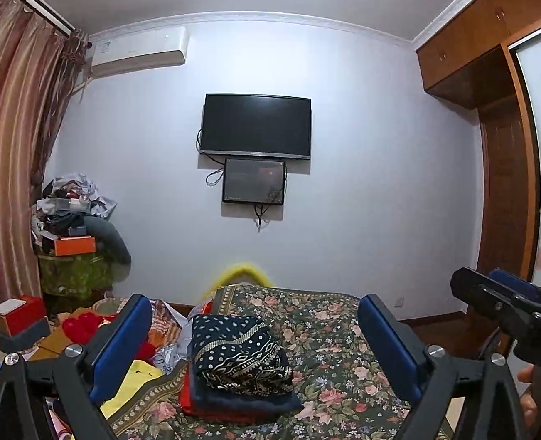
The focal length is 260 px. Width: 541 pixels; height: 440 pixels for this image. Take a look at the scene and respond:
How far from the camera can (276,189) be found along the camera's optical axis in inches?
63.11

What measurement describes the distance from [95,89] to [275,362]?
2247mm

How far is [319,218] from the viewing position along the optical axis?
1.712 meters

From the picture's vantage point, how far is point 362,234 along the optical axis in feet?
5.714

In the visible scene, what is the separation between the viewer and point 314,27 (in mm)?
1609

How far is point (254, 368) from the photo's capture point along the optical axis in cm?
43.6

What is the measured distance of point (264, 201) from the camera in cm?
160.4

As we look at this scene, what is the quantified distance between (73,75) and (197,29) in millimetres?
1149

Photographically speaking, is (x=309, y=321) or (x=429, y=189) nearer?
(x=309, y=321)

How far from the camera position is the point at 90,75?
1511 mm

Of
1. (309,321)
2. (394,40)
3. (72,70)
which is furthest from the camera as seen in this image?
(394,40)

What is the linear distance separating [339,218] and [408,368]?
1.692 meters

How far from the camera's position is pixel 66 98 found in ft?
4.772

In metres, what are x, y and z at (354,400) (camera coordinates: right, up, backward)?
(0.199, -0.408, -0.455)

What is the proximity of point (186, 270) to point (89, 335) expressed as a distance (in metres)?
1.170

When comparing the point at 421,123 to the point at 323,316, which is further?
the point at 421,123

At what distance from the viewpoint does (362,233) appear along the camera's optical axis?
1.741 m

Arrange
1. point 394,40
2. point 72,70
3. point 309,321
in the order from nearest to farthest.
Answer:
point 309,321, point 72,70, point 394,40

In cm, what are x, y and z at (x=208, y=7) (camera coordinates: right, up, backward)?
(-45.1, 169.5, -146.6)

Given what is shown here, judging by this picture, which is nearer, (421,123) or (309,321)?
(309,321)

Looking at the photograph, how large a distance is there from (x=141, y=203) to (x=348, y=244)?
1.478 metres

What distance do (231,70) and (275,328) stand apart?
166.1cm

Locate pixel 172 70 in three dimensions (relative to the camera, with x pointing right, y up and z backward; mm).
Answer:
(-707, 1122, -1569)
